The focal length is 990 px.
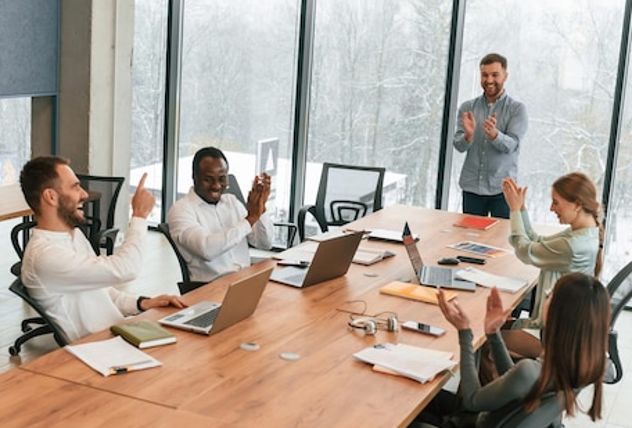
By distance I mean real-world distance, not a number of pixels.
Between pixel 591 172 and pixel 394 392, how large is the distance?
4.78m

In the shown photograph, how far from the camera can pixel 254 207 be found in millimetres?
5198

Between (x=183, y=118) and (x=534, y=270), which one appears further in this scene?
(x=183, y=118)

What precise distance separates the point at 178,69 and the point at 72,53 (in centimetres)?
109

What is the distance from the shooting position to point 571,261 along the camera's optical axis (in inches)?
180

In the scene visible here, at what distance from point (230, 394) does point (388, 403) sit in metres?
0.50

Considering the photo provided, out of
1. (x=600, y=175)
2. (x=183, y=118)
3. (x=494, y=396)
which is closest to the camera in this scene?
(x=494, y=396)

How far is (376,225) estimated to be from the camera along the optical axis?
20.3 ft

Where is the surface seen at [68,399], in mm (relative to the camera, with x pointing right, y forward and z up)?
(-745, 2981, -559)

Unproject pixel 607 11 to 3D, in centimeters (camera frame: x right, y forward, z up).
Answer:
(214, 733, 149)

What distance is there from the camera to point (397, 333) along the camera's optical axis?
12.8 feet

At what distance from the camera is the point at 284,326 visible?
3918 mm

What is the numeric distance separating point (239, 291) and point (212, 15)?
5270 mm

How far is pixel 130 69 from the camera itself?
854 cm

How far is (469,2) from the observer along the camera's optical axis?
7.74 metres

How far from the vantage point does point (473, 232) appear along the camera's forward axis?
610 centimetres

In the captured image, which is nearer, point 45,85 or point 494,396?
point 494,396

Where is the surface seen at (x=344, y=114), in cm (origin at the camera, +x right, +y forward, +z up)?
(24, 832, 83)

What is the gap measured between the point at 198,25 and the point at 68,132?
147 cm

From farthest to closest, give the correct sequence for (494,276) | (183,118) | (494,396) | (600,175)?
1. (183,118)
2. (600,175)
3. (494,276)
4. (494,396)

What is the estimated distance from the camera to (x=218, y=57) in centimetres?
864

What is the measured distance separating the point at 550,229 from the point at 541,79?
1.53m
